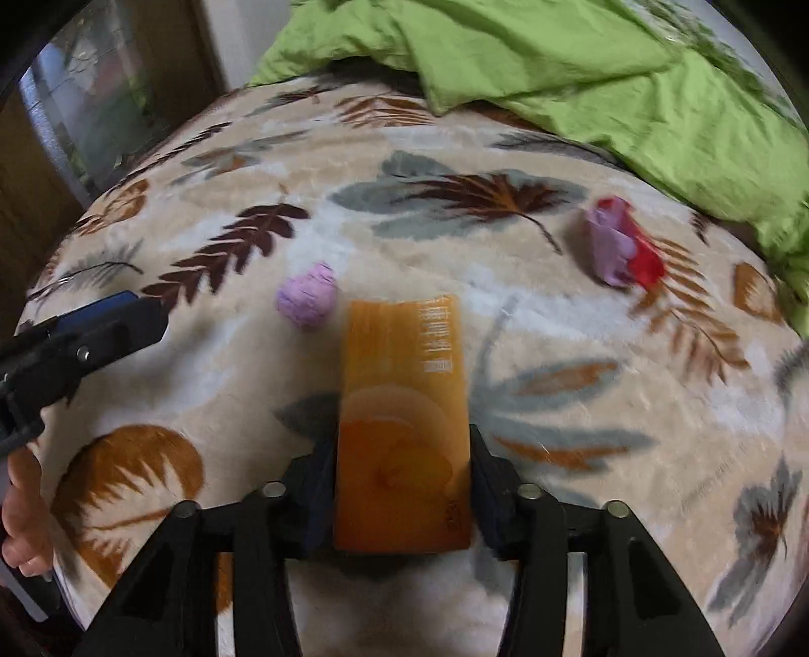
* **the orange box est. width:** 4.4 centimetres.
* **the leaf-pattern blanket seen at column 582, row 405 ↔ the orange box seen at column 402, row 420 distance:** 8.8 centimetres.
